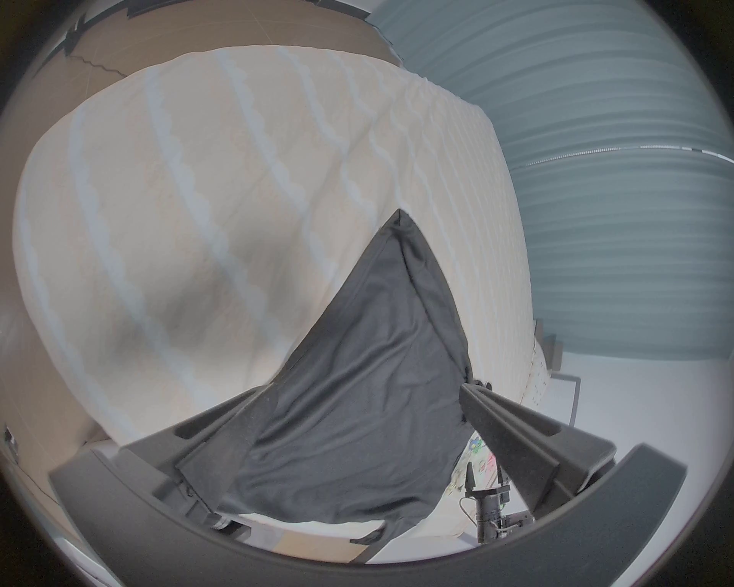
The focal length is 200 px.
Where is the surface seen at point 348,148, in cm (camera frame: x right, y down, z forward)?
(-2.0, -16.1, 19.1)

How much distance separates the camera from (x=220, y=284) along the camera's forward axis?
0.13 metres

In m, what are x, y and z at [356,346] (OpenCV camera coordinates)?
(-0.009, 0.053, 0.193)

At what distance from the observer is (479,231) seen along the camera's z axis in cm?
42.4

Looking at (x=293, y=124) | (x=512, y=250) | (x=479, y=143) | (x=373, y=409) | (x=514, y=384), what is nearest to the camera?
(x=293, y=124)

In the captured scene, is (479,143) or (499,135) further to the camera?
(499,135)

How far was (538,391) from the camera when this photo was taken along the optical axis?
1.07 meters

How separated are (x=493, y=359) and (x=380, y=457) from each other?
46.7 cm

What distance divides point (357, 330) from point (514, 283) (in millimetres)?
787

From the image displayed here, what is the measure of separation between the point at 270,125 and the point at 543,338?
2330 millimetres

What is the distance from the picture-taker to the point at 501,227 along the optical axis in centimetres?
57.3

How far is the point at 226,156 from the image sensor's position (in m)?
0.12

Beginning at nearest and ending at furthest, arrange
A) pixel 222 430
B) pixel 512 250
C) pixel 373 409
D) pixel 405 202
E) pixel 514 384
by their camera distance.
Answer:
pixel 222 430 < pixel 373 409 < pixel 405 202 < pixel 512 250 < pixel 514 384

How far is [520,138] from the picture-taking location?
2.743 ft

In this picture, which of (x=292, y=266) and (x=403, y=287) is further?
(x=403, y=287)

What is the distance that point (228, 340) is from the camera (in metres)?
0.13

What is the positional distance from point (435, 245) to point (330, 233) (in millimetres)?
182

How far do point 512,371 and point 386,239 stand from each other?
35.74 inches

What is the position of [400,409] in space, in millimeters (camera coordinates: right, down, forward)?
(46, 156, 243)

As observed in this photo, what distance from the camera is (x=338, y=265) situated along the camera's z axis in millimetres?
190

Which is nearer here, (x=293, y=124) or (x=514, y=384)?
(x=293, y=124)

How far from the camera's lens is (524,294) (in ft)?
2.85

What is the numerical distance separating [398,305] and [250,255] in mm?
162
